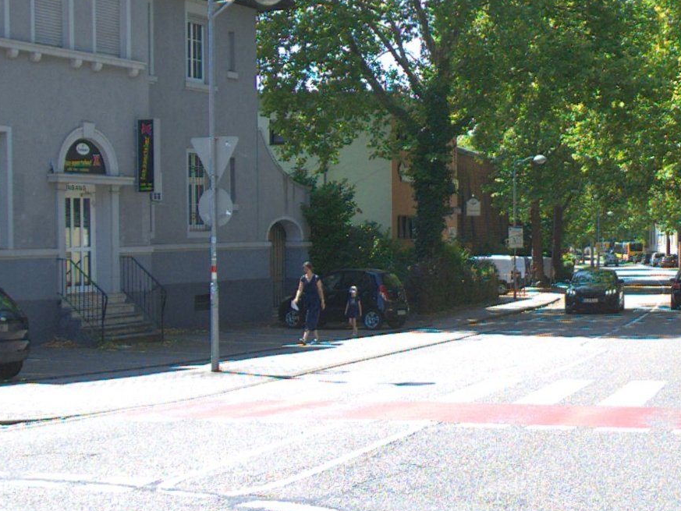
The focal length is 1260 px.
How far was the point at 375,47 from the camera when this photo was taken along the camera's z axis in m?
43.3

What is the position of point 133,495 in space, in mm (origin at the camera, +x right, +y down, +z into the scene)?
(-1459, 1618, 9055)

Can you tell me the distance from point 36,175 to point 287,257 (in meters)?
12.6

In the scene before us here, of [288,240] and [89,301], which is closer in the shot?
[89,301]

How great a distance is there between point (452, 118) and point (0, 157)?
76.0ft

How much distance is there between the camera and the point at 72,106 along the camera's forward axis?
89.4ft

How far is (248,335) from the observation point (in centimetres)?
3089

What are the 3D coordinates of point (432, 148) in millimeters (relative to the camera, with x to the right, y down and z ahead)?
(2914, -3236, 39925)

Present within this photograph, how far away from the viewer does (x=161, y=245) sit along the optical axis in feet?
105

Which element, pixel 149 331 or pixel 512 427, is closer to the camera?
pixel 512 427

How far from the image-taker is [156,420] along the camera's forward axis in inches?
543

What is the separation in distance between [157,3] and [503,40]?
1114 centimetres

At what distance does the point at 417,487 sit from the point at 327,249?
29119 millimetres

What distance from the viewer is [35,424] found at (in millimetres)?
13876

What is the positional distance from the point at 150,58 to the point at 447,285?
43.7ft

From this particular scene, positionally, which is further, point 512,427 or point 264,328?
point 264,328

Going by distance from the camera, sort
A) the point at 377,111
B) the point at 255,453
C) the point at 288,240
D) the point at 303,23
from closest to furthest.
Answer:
the point at 255,453
the point at 288,240
the point at 303,23
the point at 377,111

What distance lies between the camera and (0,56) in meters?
25.6

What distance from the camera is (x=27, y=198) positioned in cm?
2618

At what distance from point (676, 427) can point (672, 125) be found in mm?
31756

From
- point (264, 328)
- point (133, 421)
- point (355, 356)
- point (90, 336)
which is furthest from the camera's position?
point (264, 328)

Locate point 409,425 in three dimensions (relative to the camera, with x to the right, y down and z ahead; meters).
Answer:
(0.68, 1.59, 12.33)

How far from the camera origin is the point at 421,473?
9.55 m
